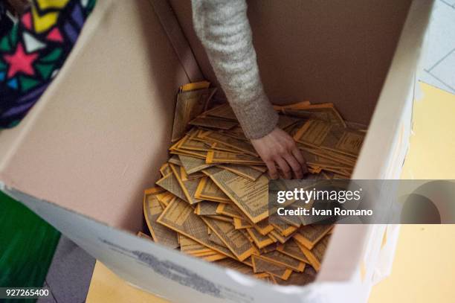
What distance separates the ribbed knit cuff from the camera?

106 centimeters.

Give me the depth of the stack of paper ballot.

111 centimeters.

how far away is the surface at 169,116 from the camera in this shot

119 centimeters.

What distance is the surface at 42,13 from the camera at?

87 centimeters.

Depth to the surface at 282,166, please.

109 centimeters.

